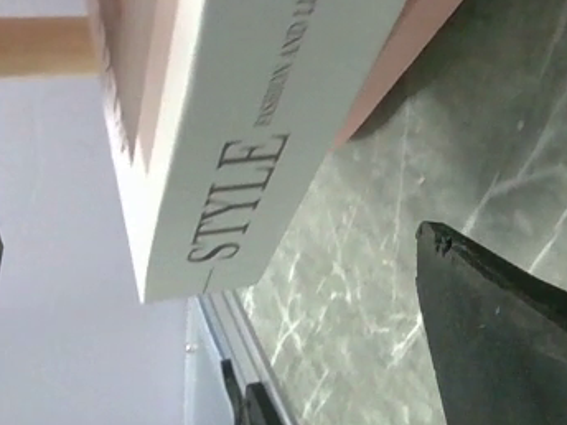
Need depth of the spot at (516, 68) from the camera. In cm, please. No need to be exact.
22 centimeters

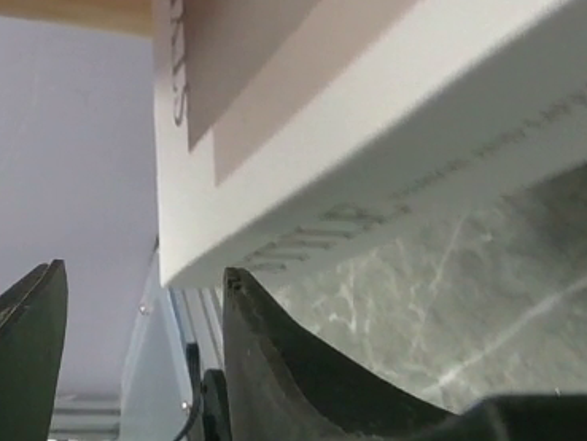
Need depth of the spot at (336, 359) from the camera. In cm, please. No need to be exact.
10 centimeters

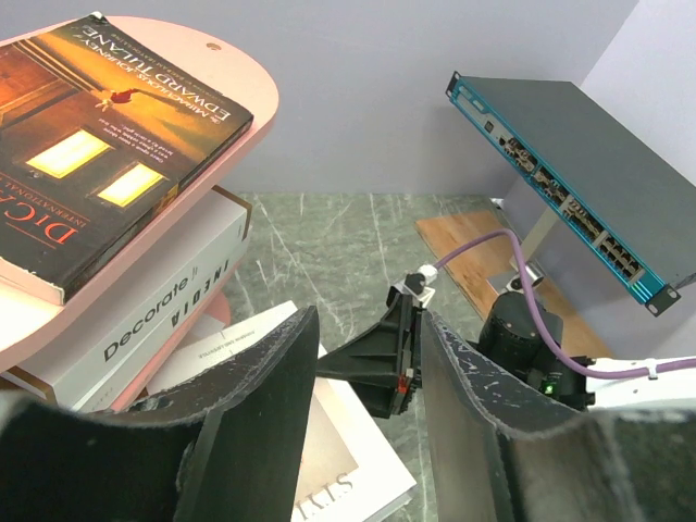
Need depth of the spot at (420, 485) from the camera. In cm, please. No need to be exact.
59 centimeters

